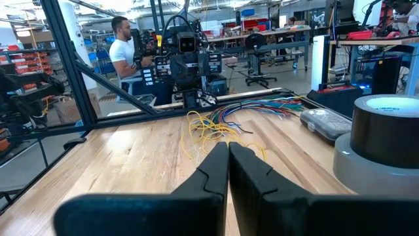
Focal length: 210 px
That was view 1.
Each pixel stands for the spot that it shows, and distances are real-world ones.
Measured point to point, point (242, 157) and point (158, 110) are 70.9 cm apart.
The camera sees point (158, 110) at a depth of 76.6 cm.
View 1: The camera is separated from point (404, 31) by 258.0 cm.
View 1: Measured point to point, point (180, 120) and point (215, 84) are 192.5 cm apart.
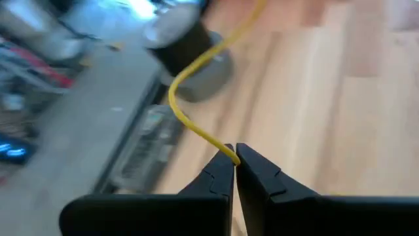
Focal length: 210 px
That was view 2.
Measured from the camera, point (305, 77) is 33.4 cm away.
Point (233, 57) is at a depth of 42.3 cm.
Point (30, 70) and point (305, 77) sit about 335.4 cm from each other.
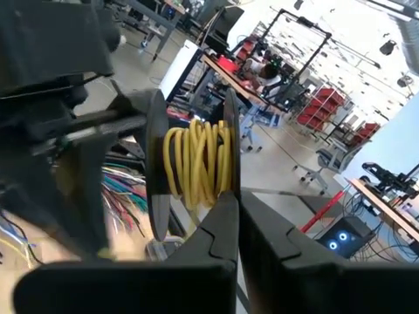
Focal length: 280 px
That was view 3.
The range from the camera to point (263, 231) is 7.0 cm.
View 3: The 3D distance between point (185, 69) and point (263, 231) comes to 245.2 cm.
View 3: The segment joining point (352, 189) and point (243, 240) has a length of 329.5 cm.
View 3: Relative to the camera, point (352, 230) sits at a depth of 241.5 cm.
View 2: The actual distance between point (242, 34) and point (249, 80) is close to 13.3 cm.
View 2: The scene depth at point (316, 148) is 27.3 cm.
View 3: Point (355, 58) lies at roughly 446.6 cm from the camera.
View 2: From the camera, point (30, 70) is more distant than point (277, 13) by 216.8 cm.
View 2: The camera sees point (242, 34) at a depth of 45.0 cm.
